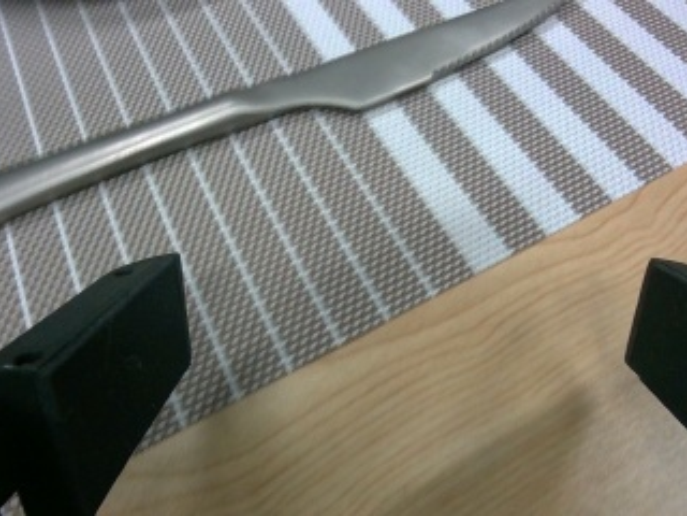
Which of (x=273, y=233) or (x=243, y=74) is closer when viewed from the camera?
(x=273, y=233)

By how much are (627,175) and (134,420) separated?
0.134 m

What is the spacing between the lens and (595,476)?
0.311 feet

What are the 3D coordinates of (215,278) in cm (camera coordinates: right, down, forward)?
(-3.2, 0.5, 11.9)

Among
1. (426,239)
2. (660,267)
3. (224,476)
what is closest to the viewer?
(660,267)

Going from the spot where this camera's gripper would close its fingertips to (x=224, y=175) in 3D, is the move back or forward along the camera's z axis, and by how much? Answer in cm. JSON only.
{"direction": "forward", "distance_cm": 2.0}

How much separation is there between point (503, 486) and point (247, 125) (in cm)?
11.5

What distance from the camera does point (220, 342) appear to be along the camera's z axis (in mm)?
112

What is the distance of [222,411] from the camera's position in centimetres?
10.5

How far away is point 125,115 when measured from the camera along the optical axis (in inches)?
5.72

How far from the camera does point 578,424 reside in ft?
0.326

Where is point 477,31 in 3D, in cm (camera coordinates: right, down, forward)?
(4.4, -7.4, 15.0)

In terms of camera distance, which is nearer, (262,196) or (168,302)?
(168,302)

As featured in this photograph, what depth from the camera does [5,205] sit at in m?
0.128

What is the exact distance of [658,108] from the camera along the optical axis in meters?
0.137

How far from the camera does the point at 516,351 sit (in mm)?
107

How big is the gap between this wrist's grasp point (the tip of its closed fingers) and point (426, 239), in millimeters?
16

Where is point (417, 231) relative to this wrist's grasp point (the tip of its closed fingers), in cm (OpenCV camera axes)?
(0.5, -1.5, 0.9)

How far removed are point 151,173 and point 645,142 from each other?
0.469 ft

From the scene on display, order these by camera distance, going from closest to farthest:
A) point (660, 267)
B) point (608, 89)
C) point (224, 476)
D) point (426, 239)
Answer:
point (660, 267), point (224, 476), point (426, 239), point (608, 89)

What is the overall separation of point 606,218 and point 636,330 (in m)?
0.048

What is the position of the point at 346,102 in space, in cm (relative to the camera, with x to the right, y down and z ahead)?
(0.1, -4.7, 13.9)

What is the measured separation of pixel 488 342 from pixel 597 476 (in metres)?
0.035

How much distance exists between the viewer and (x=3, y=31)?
16.5cm

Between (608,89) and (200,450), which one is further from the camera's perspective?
(608,89)

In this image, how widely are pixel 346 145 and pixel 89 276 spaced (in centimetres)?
7.7

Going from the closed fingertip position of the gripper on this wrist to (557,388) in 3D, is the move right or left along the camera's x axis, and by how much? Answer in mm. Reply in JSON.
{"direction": "right", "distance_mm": 33}
